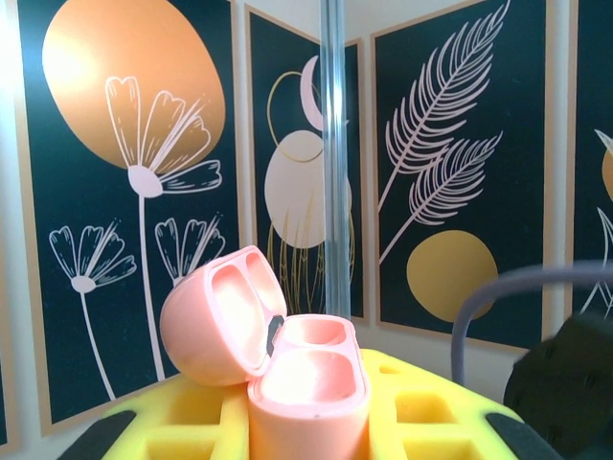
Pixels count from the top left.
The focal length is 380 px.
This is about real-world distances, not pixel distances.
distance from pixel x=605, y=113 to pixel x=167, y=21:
0.673 meters
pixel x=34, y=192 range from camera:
0.438 meters
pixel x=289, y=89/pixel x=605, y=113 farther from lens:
Pixel x=289, y=89
